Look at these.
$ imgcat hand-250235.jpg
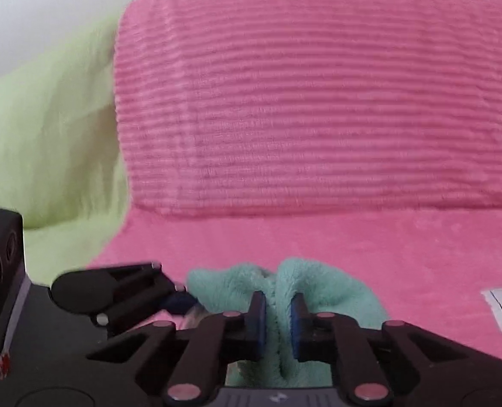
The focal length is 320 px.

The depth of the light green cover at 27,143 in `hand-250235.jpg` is 617 mm.
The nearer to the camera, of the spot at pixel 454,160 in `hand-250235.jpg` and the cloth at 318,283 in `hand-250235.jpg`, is the cloth at 318,283 in `hand-250235.jpg`.
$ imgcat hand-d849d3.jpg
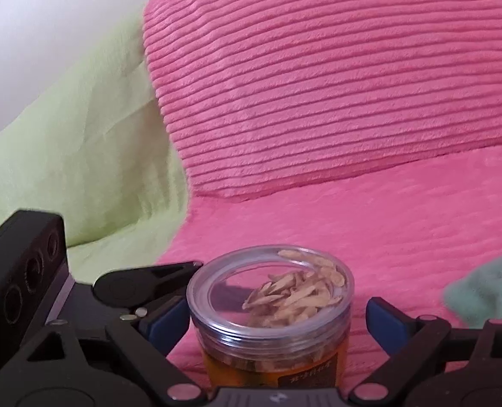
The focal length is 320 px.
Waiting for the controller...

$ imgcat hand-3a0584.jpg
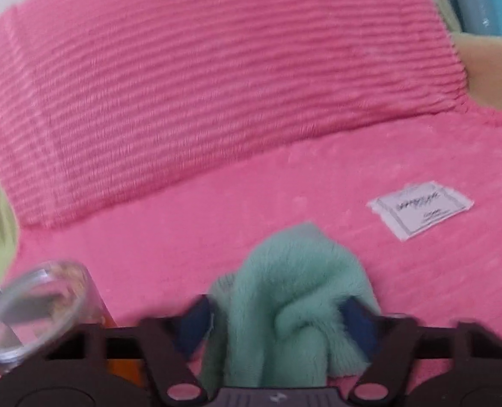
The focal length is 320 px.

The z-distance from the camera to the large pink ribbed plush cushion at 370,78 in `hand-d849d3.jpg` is 388 mm.
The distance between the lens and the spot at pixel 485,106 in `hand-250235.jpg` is 358 mm.
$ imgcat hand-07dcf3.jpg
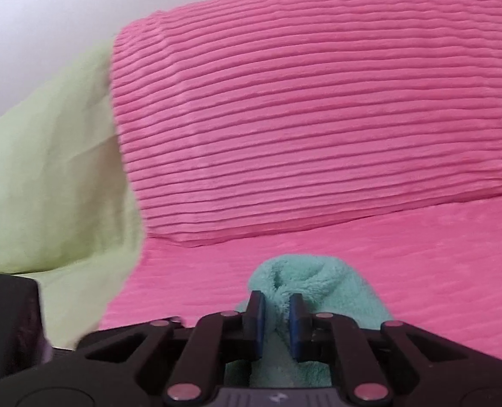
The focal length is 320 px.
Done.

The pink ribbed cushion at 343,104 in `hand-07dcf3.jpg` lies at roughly 415 mm from the camera.
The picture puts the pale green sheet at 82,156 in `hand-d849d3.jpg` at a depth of 616 mm.
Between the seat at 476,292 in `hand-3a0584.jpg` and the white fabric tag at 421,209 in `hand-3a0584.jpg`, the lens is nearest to the seat.
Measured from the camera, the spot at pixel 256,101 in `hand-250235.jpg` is 456 mm away.
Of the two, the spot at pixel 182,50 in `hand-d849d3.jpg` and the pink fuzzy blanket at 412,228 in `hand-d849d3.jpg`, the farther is the spot at pixel 182,50 in `hand-d849d3.jpg`.
